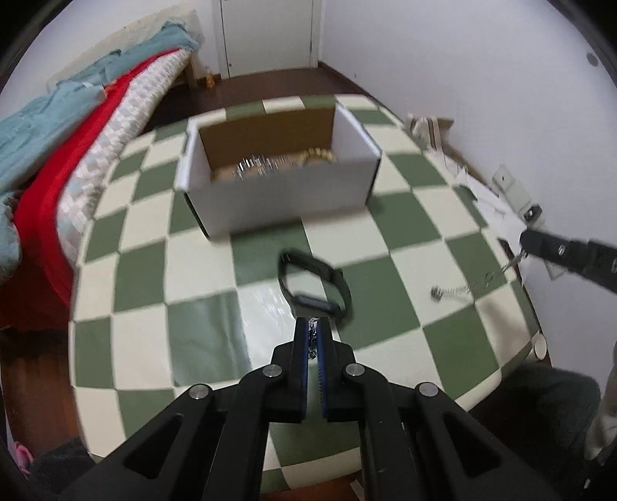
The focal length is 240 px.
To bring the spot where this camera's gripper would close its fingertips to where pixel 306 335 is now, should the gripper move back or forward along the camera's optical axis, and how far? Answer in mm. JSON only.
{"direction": "back", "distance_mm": 24}

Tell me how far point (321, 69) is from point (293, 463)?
256.8 centimetres

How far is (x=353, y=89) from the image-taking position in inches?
54.96

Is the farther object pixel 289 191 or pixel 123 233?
pixel 123 233

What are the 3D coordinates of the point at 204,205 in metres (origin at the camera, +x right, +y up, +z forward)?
(-0.092, 0.049, 0.189)

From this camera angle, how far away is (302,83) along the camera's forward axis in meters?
1.469

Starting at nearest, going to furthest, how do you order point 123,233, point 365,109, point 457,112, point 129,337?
point 129,337, point 123,233, point 365,109, point 457,112

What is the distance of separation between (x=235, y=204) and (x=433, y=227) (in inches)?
8.49

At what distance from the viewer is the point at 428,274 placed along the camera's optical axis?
0.217 metres

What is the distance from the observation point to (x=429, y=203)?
26.6 centimetres

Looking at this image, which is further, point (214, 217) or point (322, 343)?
point (214, 217)

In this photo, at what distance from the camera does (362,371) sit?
7.5cm

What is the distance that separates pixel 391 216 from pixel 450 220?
3.33 inches

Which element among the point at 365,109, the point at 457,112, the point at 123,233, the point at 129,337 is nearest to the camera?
the point at 129,337

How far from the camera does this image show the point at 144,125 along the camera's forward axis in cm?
49.8

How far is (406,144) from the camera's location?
0.330 metres

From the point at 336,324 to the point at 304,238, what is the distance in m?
0.089

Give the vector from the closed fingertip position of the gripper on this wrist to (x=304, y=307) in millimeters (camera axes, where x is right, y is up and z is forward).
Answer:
(-4, 1, 40)

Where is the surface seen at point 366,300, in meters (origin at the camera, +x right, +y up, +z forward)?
(0.049, -0.034, 0.203)

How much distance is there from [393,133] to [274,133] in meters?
0.214

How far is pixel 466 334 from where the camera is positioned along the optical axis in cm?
18.7

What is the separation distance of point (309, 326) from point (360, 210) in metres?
0.174

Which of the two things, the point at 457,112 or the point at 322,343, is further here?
the point at 457,112

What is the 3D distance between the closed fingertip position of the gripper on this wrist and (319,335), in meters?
0.027

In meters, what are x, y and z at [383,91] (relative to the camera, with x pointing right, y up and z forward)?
(0.439, 1.026, 1.104)

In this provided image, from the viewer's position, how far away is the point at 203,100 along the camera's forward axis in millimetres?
1332

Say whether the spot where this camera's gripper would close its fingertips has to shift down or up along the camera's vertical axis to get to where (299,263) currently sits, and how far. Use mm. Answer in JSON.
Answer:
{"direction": "up", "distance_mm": 33}
